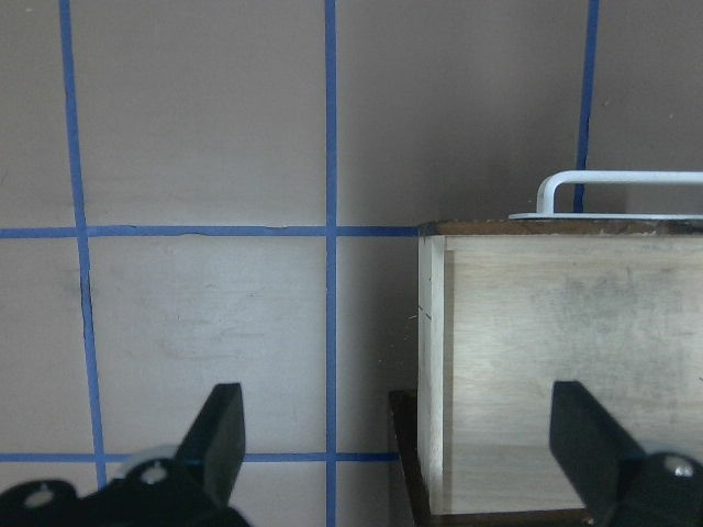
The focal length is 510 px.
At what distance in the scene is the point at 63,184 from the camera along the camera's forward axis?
479mm

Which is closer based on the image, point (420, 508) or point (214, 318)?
point (420, 508)

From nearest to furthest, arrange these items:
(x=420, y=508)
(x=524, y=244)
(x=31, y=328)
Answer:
(x=420, y=508) → (x=524, y=244) → (x=31, y=328)

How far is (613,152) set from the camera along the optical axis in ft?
1.601

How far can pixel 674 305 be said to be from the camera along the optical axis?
391mm

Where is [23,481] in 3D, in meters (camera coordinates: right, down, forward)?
(-0.345, 0.225, 0.523)

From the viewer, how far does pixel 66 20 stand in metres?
0.457

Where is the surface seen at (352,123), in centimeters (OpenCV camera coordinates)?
(-0.8, -12.9, 47.7)

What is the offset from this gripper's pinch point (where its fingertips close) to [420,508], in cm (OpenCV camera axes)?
(2.7, 12.1, 17.3)

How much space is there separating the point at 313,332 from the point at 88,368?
22.5cm

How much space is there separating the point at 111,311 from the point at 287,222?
0.631 feet

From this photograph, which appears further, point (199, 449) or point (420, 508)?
point (420, 508)

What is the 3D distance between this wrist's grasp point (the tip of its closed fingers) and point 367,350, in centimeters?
35.5

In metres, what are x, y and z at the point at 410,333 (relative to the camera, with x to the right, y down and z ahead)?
(0.049, 0.071, 0.509)

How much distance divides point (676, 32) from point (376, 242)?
13.33 inches

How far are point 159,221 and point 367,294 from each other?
21.0cm

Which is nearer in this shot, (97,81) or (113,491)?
(113,491)

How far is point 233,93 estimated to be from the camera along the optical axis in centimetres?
47.0

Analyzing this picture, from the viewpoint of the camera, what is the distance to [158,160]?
47.8 centimetres

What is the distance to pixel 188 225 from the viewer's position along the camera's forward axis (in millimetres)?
488

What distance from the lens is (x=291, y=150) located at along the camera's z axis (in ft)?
1.573

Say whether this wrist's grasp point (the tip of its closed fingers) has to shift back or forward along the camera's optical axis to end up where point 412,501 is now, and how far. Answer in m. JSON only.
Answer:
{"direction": "forward", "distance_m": 0.181}

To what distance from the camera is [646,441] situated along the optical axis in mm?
395

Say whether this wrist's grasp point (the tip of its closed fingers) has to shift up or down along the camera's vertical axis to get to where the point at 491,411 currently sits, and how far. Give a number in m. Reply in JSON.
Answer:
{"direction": "down", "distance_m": 0.075}

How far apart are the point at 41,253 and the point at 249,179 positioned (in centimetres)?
21.2

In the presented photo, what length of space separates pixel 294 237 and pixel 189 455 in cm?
38.9

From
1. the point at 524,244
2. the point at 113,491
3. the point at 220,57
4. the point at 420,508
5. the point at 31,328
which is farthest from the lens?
the point at 31,328
